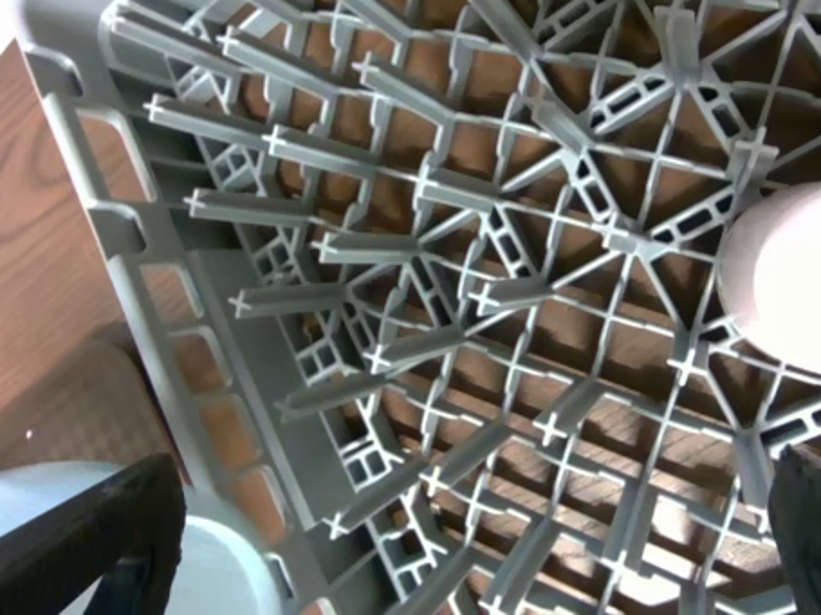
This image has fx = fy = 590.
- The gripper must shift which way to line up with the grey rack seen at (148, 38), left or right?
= left
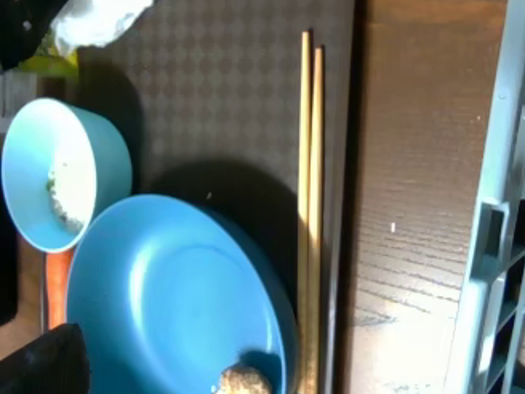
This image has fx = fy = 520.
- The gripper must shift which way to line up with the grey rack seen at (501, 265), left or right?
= right
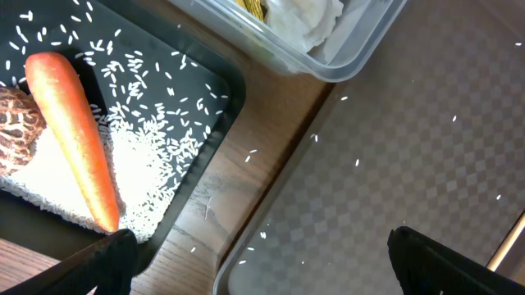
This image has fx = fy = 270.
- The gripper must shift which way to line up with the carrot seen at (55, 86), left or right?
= left
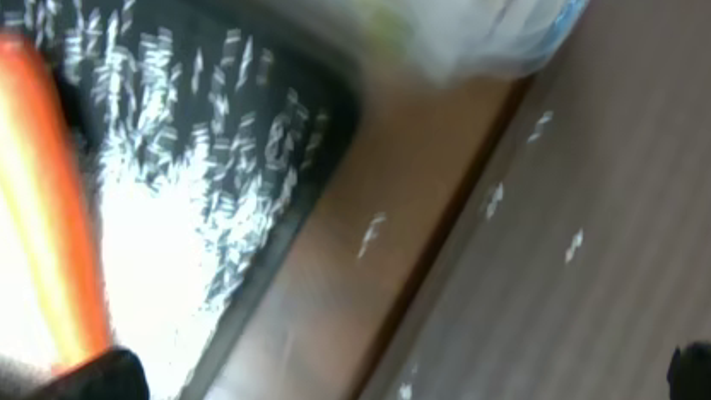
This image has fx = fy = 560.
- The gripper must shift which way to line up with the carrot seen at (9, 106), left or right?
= left
